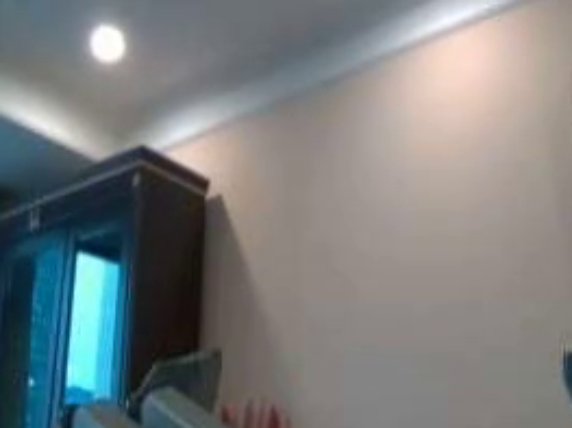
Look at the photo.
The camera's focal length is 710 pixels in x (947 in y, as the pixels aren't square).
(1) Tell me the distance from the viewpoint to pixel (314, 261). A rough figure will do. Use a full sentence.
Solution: In camera coordinates, pixel (314, 261) has a depth of 3.0 m.
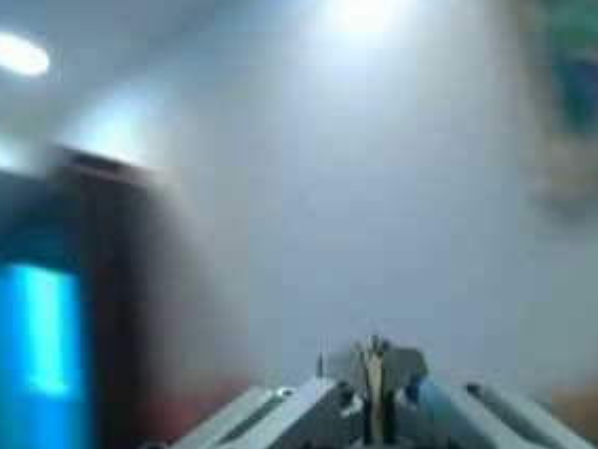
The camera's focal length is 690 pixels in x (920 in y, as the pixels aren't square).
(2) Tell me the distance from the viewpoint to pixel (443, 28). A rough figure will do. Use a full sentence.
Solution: In camera coordinates, pixel (443, 28) has a depth of 2.4 m.
